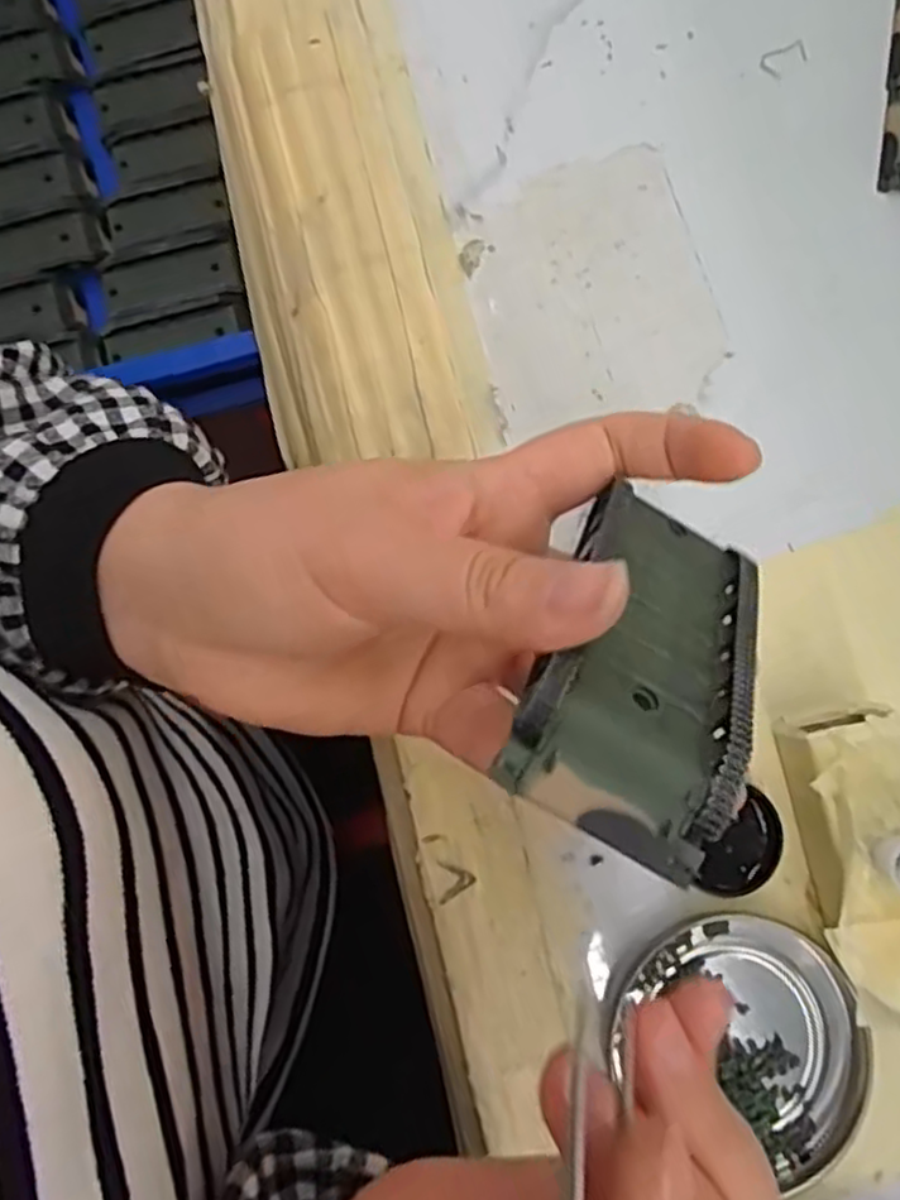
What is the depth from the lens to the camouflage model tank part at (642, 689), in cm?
18.9
